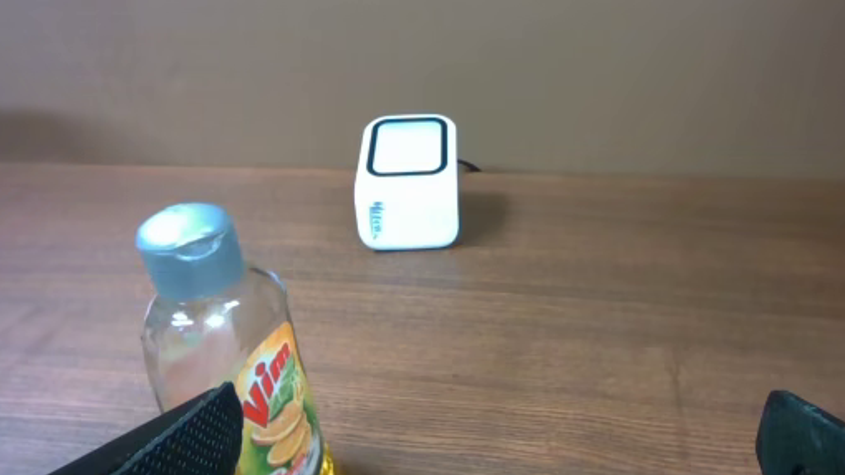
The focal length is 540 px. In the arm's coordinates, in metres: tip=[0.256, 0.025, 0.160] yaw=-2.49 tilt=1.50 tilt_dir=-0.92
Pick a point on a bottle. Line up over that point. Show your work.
Bottle: at (219, 335)
Spot straight below the gripper: below the image
Error right in the image: about -0.105 m
Error up in the image: about 0.085 m
Image right, in the arm's axes = (cos(yaw), sin(yaw)) = (cos(-2.49), sin(-2.49)) = (-0.795, -0.606)
Image up, in the arm's axes = (-sin(yaw), cos(yaw)) = (0.606, -0.795)
Move = error right * image right + error up * image up = -0.105 * (-0.795, -0.606) + 0.085 * (0.606, -0.795) = (0.135, -0.004) m
Target = tip + move = (0.256, 0.025) + (0.135, -0.004) = (0.391, 0.021) m
Length of the move = sqrt(0.135^2 + (-0.004)^2) = 0.135 m
Lined up before moving (within 0.02 m)? 0.135 >= 0.02, so no
